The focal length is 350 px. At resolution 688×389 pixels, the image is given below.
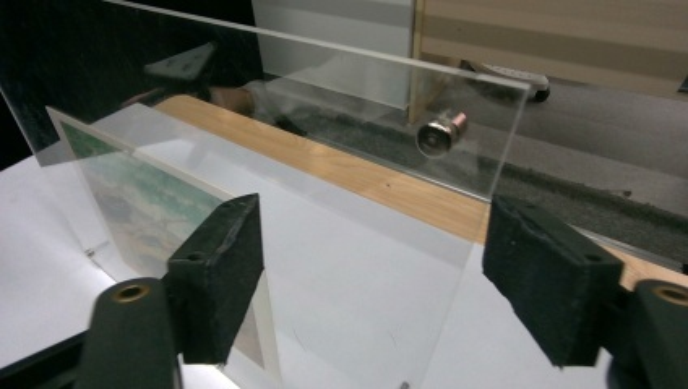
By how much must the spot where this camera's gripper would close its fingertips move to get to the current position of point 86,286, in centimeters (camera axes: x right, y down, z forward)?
(-24.5, 7.8, 20.9)

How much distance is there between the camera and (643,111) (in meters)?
1.50

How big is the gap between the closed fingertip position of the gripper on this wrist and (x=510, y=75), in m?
1.74

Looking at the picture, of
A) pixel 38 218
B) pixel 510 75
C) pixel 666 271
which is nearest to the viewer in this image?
pixel 666 271

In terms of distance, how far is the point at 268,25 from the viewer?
5.142 feet

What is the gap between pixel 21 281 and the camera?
330mm

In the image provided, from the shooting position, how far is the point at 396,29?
1288mm

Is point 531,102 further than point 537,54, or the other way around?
point 531,102

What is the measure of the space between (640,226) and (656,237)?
5.0cm

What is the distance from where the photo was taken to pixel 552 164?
1.31m

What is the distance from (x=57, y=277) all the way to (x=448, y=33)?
1281 millimetres

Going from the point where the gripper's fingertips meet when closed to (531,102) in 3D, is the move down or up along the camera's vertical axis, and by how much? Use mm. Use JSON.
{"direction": "up", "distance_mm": 424}

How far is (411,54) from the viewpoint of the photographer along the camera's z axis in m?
1.32

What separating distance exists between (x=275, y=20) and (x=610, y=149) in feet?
4.81

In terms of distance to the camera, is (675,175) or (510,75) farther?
(510,75)

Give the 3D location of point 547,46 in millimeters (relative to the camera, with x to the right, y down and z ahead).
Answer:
(639, -464, 1096)

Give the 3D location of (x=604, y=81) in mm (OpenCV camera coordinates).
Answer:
(800, -345, 1072)

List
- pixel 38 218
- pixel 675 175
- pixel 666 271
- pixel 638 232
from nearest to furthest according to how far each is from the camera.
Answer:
1. pixel 666 271
2. pixel 38 218
3. pixel 638 232
4. pixel 675 175

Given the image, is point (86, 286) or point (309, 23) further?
point (309, 23)

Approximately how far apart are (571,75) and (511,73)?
0.49 meters

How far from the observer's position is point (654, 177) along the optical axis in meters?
1.23

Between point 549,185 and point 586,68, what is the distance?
39.1 centimetres

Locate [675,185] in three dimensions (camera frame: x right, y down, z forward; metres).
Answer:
(1.133, -0.029, 1.195)

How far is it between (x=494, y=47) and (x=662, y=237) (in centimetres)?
78.5

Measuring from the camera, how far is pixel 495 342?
26.3 centimetres

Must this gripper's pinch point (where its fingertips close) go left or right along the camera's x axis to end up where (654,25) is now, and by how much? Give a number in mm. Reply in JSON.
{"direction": "right", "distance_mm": 809}

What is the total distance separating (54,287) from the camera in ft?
1.06
